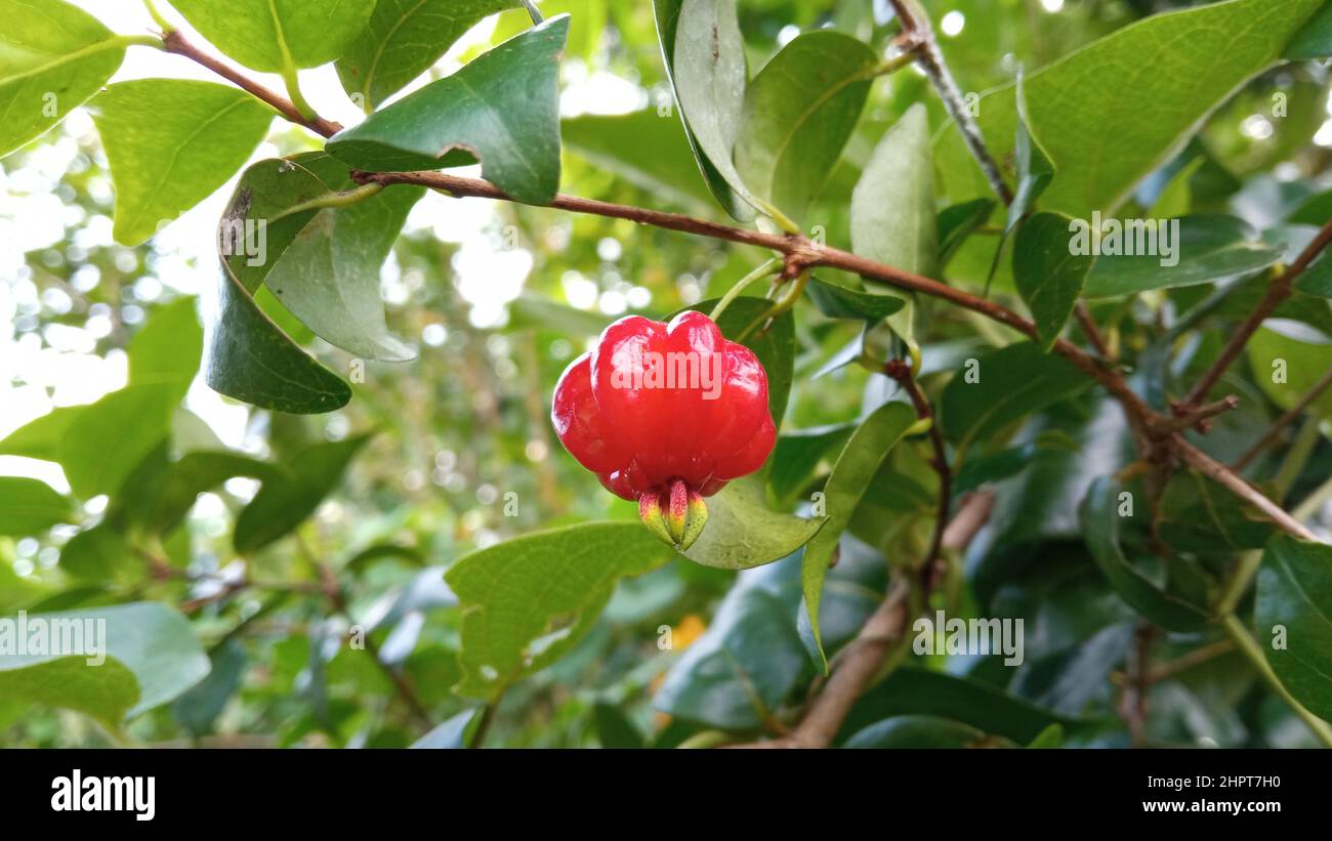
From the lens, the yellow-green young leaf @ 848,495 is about 15.5 cm away.
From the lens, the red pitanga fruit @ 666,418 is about 13.6 cm away.
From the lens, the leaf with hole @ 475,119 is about 12.6 cm away.
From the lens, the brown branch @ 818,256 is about 15.3 cm away.
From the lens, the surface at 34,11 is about 14.4 cm away.
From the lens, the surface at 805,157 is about 17.6 cm away.
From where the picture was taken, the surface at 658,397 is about 13.6 cm away.
